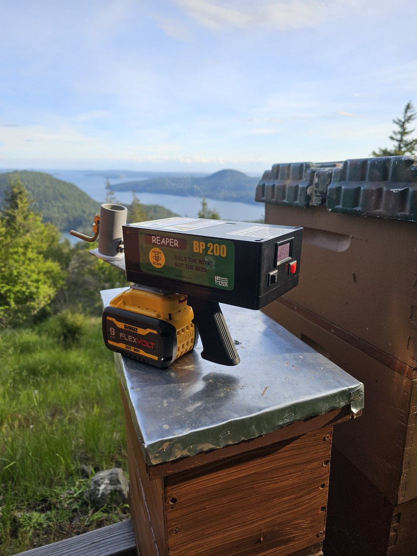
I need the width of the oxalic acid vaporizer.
About 0.292 metres
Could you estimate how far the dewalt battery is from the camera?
About 0.591 metres
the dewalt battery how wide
About 0.131 metres
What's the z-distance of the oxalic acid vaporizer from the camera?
About 0.567 metres
